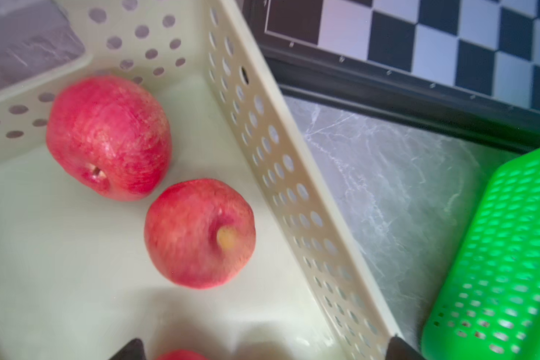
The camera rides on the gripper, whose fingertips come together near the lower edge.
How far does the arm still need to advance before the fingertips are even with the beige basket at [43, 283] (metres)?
Roughly 0.060m
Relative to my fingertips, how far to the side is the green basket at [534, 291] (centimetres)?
Right 13.9cm
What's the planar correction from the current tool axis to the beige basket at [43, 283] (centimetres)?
Left 14.4cm, down 2.2cm
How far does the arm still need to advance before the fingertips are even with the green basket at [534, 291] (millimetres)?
Roughly 35mm
